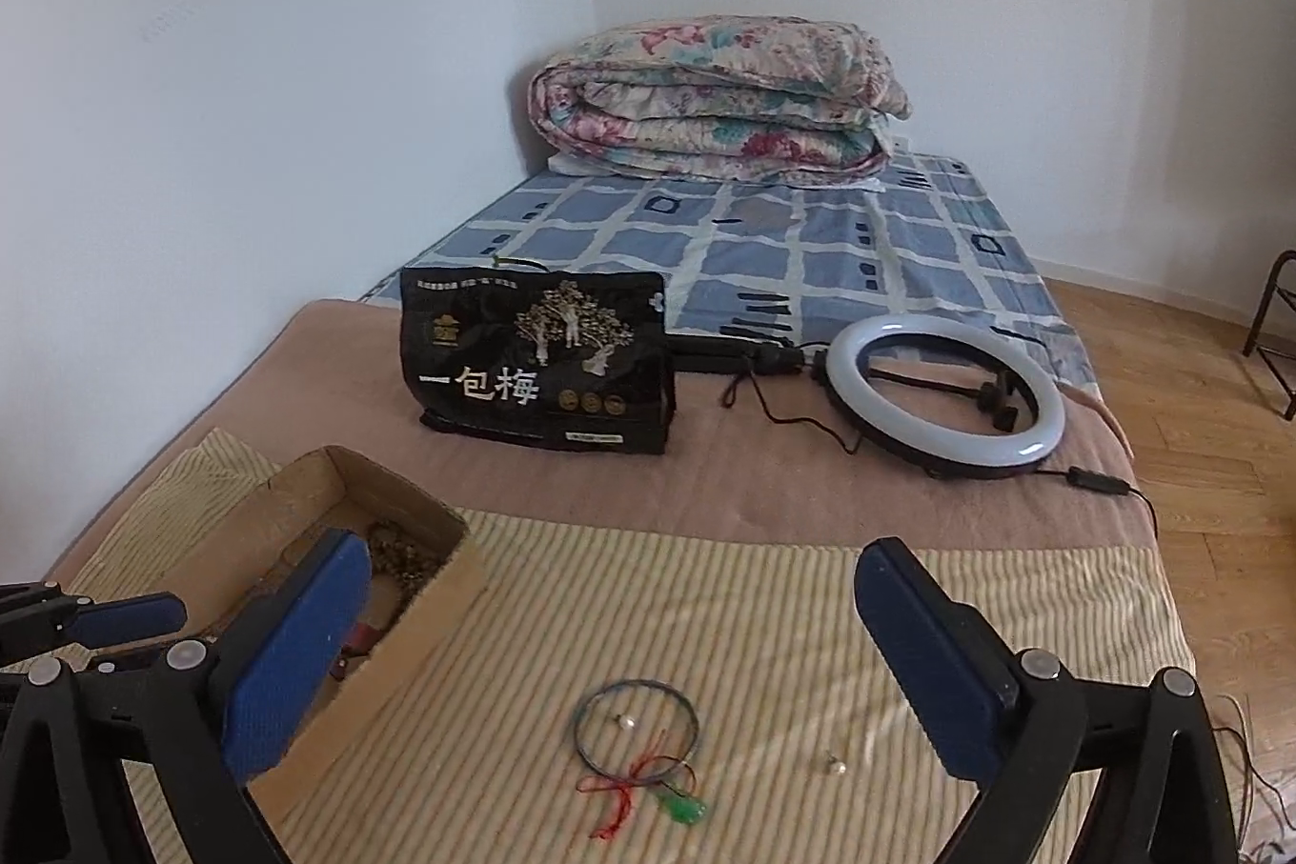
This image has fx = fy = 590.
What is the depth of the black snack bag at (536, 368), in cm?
50.2
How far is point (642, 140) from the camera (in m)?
1.101
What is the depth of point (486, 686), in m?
0.317
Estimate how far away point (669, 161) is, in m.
1.119
